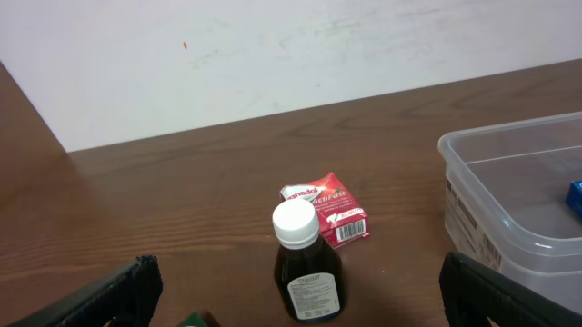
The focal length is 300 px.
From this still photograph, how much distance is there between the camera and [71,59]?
0.56 metres

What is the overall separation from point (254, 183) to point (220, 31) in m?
0.29

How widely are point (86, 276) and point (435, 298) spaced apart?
37.0 cm

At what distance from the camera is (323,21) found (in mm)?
519

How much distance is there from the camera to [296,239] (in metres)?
0.19

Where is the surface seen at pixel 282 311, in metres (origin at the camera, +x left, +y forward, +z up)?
(0.009, 0.258, -0.129)

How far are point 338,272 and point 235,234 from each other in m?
0.16

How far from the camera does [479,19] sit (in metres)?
0.52

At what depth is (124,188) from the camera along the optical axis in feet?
1.60

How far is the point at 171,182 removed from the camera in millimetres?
476

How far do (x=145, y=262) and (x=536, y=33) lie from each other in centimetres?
70.7

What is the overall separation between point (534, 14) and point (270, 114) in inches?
19.97

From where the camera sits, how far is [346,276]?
27.5cm

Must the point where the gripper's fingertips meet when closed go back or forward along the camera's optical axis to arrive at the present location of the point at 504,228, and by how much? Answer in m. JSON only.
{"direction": "forward", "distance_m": 0.079}

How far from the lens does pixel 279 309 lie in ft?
0.85

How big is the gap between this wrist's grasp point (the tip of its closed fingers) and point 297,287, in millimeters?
132

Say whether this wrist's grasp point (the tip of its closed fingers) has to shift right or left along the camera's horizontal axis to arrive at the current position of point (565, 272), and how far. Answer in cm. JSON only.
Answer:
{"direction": "right", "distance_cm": 15.6}

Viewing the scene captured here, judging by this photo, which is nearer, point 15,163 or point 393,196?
point 393,196

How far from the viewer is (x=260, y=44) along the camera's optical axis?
54.2 centimetres

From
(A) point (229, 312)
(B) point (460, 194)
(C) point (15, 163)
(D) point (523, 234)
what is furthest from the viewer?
(C) point (15, 163)

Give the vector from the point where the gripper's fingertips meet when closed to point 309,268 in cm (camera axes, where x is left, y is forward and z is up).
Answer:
(-1.3, 11.2, -3.9)

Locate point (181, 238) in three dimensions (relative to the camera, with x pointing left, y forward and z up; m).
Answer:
(0.137, 0.362, -0.091)

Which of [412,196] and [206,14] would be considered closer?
[412,196]

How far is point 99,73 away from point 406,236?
61.8 cm

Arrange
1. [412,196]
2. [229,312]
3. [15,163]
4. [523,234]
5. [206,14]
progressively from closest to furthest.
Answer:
[523,234] < [229,312] < [412,196] < [206,14] < [15,163]

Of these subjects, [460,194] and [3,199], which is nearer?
[460,194]

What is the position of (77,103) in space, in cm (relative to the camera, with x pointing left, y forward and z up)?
(44.8, 60.8, 12.7)
